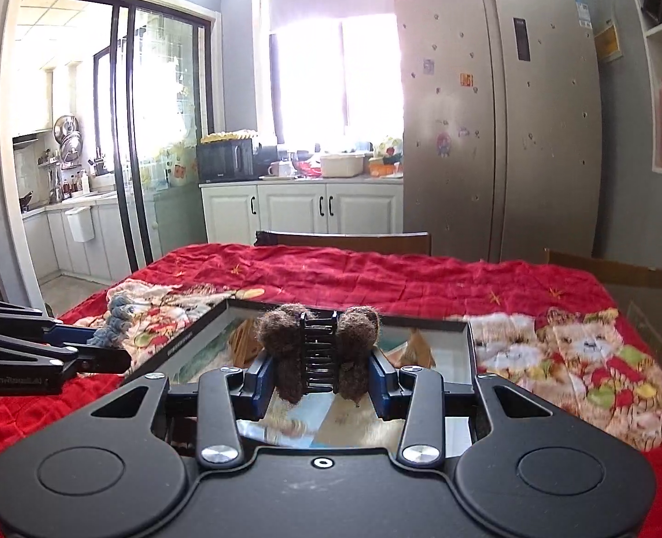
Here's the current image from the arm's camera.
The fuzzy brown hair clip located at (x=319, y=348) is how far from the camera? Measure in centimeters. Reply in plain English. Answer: Looking through the camera, the fuzzy brown hair clip located at (x=319, y=348) is about 13.1 cm away.
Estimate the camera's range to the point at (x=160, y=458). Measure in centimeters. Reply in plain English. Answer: The distance between the lens and the point at (x=160, y=458) is 4.9 cm.
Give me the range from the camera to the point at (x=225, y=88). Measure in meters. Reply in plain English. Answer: The point at (x=225, y=88) lies at roughly 2.237 m from the camera.
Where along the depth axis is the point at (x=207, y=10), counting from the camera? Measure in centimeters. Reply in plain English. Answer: Relative to the camera, the point at (x=207, y=10) sits at a depth of 188.4 cm.
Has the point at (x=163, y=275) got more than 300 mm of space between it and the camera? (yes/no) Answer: yes
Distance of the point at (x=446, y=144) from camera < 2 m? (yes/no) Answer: yes
